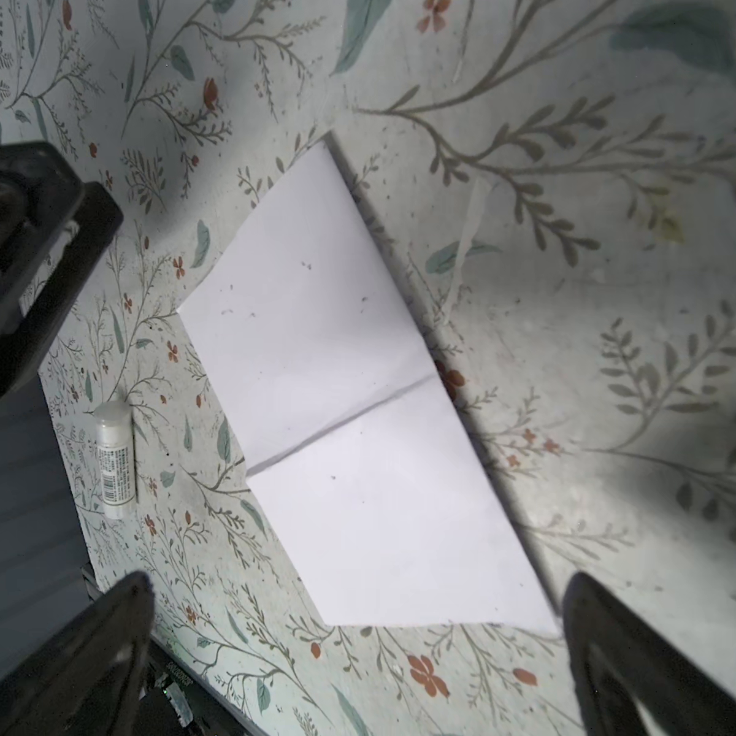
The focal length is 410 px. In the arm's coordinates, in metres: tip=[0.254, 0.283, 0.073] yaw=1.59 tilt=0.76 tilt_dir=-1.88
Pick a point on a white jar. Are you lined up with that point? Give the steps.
White jar: at (116, 440)
Going straight down, the gripper lands at: (475, 483)
Error right in the picture ≈ -0.287 m
Error up in the picture ≈ -0.064 m, ignoring height (the point only appears above the landing spot because of the viewpoint)
Picture right, in the arm's axes = (cos(yaw), sin(yaw)) = (cos(1.59), sin(1.59)) = (-0.019, 1.000)
Picture up, in the arm's axes = (-sin(yaw), cos(yaw)) = (-1.000, -0.019)
Move = error right × picture right + error up × picture up = -0.287 × (-0.019, 1.000) + (-0.064) × (-1.000, -0.019) = (0.069, -0.286) m
Goal = tip + move = (0.254, 0.283) + (0.069, -0.286) = (0.323, -0.003) m
Length of the move = √(0.069² + (-0.286)²) = 0.294 m
Lined up (within 0.02 m)? 0.294 ≥ 0.02, so no
